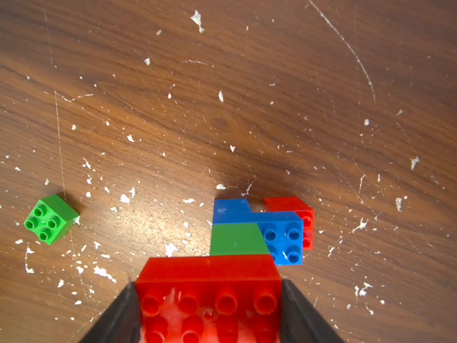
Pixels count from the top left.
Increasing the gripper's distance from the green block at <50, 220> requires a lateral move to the right.
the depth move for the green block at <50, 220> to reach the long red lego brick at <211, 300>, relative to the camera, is closer
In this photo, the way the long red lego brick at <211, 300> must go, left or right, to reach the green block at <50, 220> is left.
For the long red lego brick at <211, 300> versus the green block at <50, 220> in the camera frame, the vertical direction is down.
